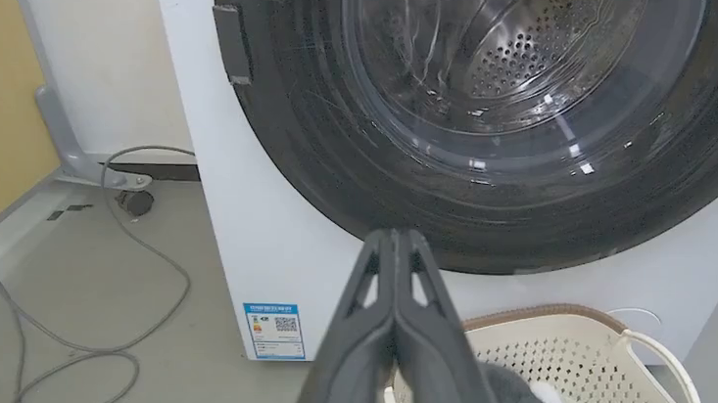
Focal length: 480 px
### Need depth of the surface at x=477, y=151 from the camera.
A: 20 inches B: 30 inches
A

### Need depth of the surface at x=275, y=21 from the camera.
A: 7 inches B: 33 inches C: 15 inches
C

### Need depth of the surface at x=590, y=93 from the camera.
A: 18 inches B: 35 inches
A

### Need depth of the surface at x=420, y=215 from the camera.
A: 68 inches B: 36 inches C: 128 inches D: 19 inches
D

